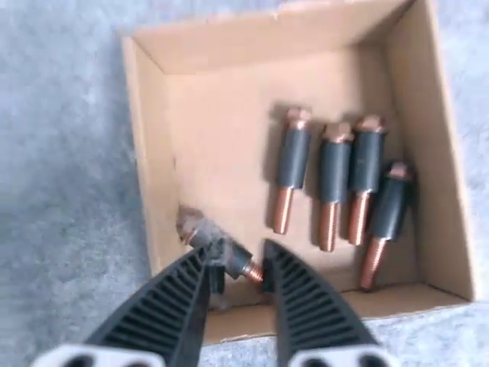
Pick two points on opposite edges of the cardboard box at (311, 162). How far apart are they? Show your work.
Real size ~ 14.9 cm
Edge pixels: (140, 185), (456, 144)
Size in pixels = sqrt((456 - 140)**2 + (185 - 144)**2) = 319 px
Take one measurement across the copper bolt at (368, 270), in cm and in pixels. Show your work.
Real size ~ 3.1 cm
Edge pixels: (363, 289), (379, 238)
Size in pixels = sqrt((379 - 363)**2 + (289 - 238)**2) = 53 px
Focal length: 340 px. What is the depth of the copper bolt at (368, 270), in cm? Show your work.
Distance = focal length * real size / size in pixels = 340 * 3.1 / 53 = 19.9 cm
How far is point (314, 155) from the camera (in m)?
0.212
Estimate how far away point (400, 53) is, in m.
0.196
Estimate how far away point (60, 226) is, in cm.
21.8
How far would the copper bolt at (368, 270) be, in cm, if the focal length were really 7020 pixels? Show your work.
Distance = focal length * real size / size in pixels = 7020 * 3.1 / 53 = 410.6 cm
